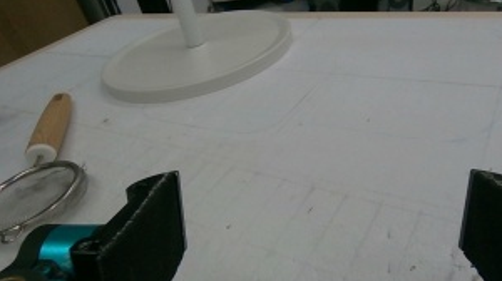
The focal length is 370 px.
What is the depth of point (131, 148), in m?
0.275
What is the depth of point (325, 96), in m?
0.282
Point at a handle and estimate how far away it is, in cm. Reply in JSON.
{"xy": [51, 127], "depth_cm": 28.9}
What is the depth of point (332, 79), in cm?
30.1
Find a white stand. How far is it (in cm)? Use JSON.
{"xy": [186, 62], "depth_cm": 35.9}
